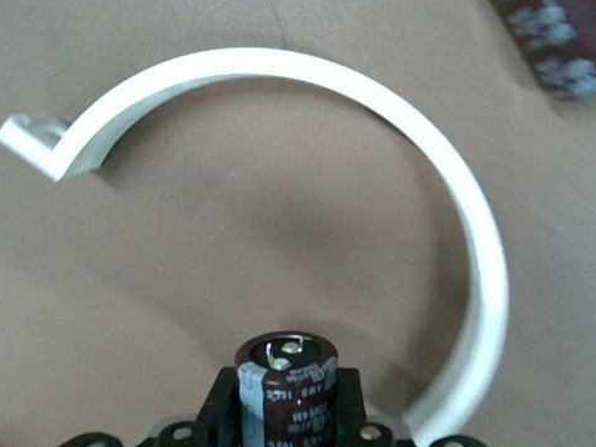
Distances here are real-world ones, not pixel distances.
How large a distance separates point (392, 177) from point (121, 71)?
10.2 cm

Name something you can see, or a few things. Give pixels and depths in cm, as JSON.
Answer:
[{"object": "white curved strip", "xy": [289, 65], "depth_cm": 13.9}, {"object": "electrolytic capacitor", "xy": [289, 417], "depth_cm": 12.8}]

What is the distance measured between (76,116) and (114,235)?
0.046m

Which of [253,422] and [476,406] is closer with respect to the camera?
[253,422]

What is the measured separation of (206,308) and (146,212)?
0.043m

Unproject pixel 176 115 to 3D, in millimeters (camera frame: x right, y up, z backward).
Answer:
(-43, 38, -174)

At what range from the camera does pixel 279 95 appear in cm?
16.6

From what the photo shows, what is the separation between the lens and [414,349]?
0.180 metres

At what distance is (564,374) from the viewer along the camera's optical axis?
0.173 m

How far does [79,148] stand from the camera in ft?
0.516

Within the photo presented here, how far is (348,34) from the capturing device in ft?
0.517

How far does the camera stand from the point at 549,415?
0.178 meters

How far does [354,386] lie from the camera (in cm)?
14.7

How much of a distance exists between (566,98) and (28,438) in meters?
0.256

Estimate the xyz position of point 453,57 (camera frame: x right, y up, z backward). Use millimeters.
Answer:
(50, 54, -154)

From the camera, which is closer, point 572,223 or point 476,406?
point 572,223

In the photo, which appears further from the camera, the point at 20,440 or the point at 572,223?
the point at 20,440

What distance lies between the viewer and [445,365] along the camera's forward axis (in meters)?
0.179
